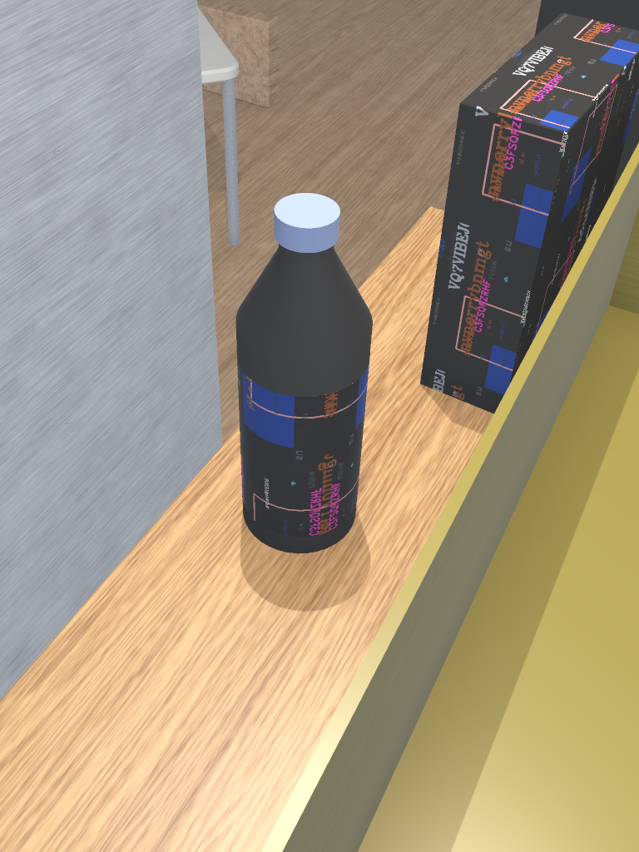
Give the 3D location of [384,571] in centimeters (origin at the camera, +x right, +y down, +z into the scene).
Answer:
(3.7, 8.3, 54.3)

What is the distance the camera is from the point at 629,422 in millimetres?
634

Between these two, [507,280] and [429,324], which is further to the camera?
[429,324]

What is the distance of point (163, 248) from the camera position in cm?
92.0

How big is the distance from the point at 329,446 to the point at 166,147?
1.572 ft

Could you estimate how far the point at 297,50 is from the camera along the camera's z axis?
10.719 feet

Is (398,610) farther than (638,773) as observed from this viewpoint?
No

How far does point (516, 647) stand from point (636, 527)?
0.121 meters

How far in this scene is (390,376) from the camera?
0.664m

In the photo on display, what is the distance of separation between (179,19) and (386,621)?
2.173 ft

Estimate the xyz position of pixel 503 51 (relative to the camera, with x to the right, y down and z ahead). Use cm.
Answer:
(64.6, -131.3, 331.7)

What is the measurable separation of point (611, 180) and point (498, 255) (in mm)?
151

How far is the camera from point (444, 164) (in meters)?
2.733

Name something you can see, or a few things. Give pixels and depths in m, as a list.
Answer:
- box [525, 198]: 0.529 m

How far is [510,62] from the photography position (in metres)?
0.553

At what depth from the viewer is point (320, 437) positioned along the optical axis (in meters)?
0.485

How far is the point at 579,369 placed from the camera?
2.204 ft

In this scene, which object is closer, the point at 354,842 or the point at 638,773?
the point at 354,842
